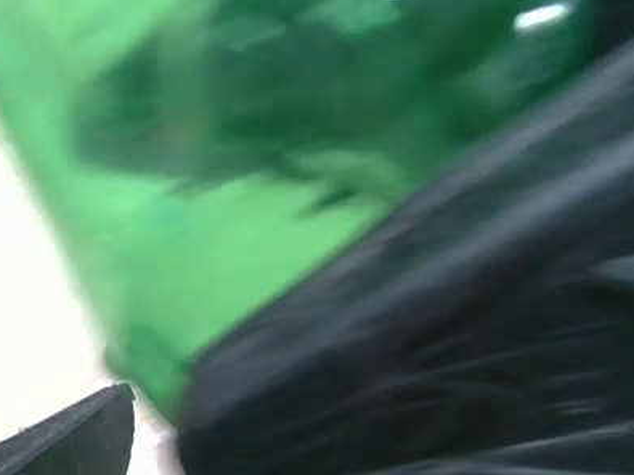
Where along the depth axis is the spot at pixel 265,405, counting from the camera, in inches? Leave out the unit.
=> 1.7
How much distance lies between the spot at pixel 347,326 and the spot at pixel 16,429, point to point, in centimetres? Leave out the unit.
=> 32.0
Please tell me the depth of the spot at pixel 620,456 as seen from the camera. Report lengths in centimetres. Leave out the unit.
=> 5.7
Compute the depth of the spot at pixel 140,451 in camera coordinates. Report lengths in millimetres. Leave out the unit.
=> 329
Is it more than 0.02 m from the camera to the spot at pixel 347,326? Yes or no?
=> Yes
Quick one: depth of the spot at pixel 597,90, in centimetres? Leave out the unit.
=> 4.5
